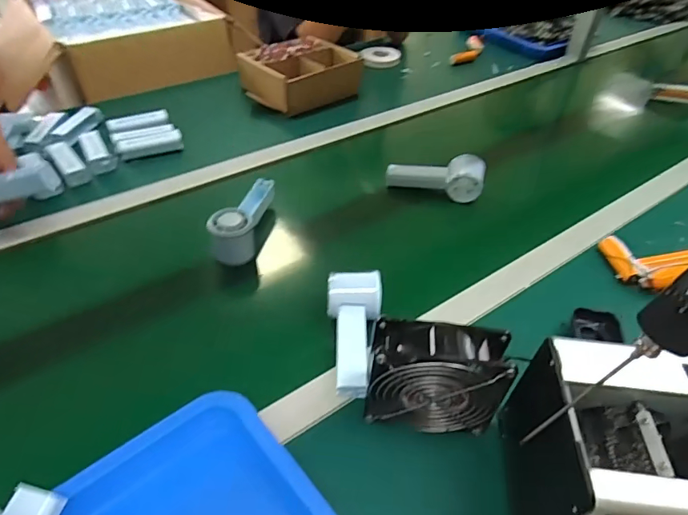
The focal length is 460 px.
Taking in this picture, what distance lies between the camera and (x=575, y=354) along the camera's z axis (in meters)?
0.34

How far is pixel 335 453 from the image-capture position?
1.527 ft

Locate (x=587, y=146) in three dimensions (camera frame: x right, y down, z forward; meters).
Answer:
(0.666, -0.304, 1.276)

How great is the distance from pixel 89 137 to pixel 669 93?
1248 millimetres

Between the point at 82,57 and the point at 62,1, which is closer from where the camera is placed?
the point at 82,57

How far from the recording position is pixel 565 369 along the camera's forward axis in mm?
339

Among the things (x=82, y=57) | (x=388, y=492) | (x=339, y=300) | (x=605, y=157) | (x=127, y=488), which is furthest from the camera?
(x=605, y=157)

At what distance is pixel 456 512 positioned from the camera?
1.378ft

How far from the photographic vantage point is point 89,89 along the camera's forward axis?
0.93 metres

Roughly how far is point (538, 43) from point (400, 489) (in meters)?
1.18

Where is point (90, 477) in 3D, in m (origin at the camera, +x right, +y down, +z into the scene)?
(-0.206, 0.179, 0.369)

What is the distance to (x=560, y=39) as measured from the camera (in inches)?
47.05

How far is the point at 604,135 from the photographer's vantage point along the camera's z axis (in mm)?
1233

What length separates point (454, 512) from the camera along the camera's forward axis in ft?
1.38

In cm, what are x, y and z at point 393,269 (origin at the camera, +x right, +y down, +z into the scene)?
(9.8, 2.3, 91.8)

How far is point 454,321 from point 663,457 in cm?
28.4

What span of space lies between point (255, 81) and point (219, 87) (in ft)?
0.31

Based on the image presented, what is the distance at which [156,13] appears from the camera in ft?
3.93

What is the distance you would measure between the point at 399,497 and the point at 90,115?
0.83 m

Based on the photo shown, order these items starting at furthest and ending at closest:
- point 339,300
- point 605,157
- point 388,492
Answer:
1. point 605,157
2. point 339,300
3. point 388,492

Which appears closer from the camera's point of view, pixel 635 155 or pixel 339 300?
pixel 339 300

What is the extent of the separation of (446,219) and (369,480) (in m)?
0.51

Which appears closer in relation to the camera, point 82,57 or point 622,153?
point 82,57
